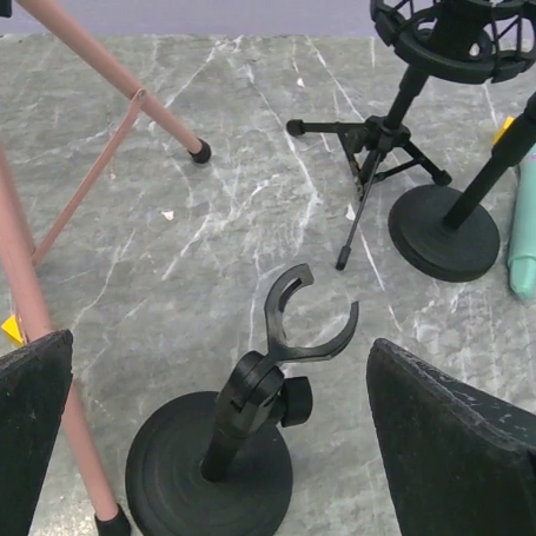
(1) gripper to the pink leg at pixel (26, 283): go left or go right?
Solution: left
(2) how far the empty clip at pixel (236, 437) from gripper fingers
Solution: 5.3 inches
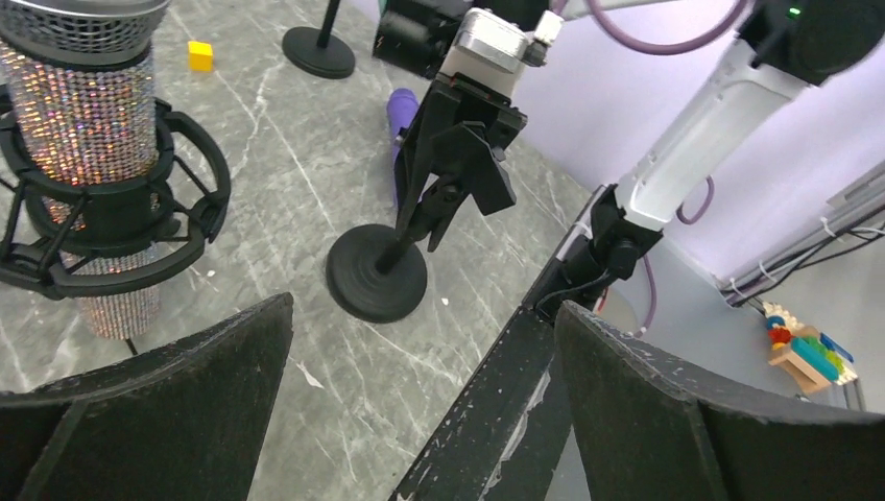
(3) gripper to the glitter mic at pixel (84, 116): go left or go right?
Solution: left
